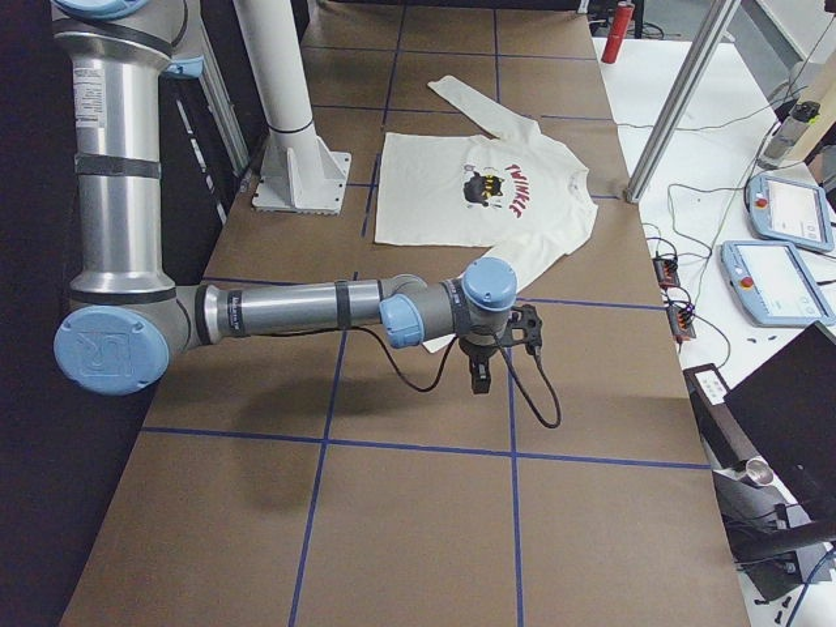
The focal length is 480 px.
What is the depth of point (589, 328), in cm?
118.9
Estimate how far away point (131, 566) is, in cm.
88.9
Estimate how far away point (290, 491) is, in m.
0.963
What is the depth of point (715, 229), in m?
1.525
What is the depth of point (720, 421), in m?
1.088
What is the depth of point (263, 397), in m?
1.079
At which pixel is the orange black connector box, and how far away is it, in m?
(665, 268), 1.381 m
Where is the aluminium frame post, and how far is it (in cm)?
(711, 32), 103.5 cm
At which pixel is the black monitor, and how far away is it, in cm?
(788, 405), 86.3 cm
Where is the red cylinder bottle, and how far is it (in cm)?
(621, 20), 195.0 cm
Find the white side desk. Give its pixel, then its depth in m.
(691, 192), 1.622 m
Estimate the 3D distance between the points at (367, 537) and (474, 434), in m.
0.297
